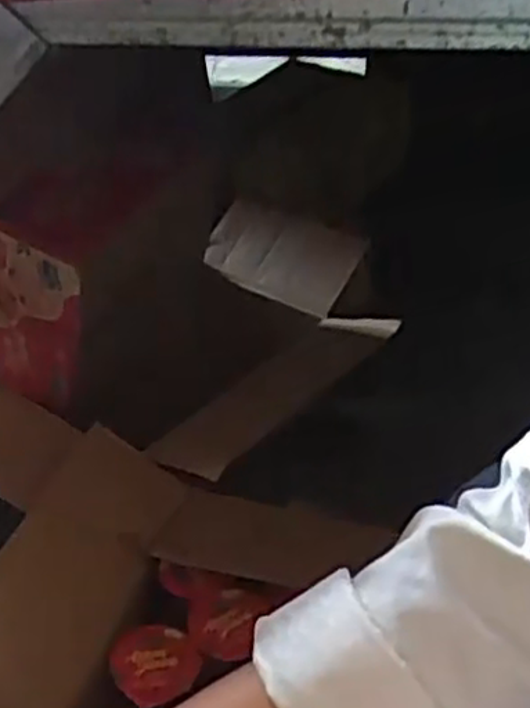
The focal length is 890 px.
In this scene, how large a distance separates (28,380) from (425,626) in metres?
0.709

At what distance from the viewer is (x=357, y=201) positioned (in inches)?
56.20

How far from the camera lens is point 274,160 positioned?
1.257 m

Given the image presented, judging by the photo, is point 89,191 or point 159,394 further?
point 89,191

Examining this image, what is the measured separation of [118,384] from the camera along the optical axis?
975mm

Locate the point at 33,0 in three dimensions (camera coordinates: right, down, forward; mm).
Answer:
(-146, -223, 554)

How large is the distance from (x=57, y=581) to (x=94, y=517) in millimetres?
83

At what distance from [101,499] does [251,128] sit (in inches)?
22.36

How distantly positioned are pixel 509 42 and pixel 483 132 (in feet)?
3.115

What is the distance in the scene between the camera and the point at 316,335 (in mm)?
1095

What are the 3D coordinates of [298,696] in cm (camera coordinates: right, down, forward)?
(1.2, 12.4, 32.5)

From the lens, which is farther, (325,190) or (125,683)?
(325,190)

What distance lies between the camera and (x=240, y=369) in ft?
3.388

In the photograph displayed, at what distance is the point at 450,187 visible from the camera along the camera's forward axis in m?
1.539

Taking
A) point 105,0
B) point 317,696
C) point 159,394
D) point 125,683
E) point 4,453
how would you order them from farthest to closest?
point 159,394 → point 4,453 → point 125,683 → point 105,0 → point 317,696

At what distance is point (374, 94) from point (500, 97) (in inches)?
11.14

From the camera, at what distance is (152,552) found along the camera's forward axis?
0.791 metres

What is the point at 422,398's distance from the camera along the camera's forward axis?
1095 millimetres

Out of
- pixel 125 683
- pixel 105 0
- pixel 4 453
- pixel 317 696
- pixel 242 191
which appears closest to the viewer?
pixel 317 696

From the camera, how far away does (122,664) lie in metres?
0.723

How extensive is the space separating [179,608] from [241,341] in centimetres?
36.8

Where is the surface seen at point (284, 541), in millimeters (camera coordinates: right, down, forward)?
(17, 172, 826)
